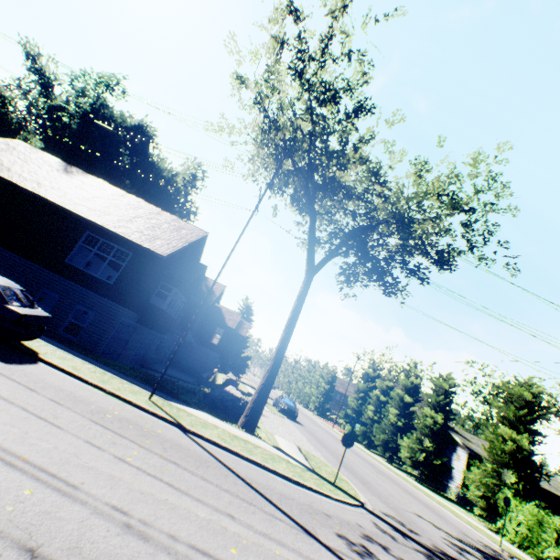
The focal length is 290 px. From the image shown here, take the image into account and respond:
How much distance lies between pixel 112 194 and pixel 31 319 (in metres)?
15.3

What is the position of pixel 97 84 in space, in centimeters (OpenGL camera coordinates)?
(-2345, 2504, -3742)

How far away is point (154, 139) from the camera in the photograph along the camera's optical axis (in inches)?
1675

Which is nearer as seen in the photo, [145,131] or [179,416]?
[179,416]

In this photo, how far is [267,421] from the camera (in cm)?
1918

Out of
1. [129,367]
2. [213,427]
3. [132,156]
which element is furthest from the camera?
[132,156]

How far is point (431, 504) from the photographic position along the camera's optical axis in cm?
1811

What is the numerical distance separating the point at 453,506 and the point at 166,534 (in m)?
25.9

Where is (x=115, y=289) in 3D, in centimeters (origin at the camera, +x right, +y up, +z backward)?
(-904, -53, -1597)

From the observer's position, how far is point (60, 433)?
529cm

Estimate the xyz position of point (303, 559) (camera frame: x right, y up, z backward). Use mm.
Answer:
(402, -4869, -5071)

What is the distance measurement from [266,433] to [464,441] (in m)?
25.3

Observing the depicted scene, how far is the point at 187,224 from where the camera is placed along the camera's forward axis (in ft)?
74.1

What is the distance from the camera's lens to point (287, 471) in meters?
9.55

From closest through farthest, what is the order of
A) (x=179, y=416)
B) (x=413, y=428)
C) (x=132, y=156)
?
(x=179, y=416)
(x=413, y=428)
(x=132, y=156)

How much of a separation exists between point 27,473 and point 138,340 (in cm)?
1810

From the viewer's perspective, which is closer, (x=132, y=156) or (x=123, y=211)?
(x=123, y=211)

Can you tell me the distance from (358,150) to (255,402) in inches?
549

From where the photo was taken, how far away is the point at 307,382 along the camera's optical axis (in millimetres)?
77738

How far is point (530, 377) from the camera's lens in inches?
870

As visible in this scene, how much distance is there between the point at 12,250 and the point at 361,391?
44.0m

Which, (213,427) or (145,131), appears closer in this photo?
(213,427)

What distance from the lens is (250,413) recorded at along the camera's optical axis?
13.3 meters
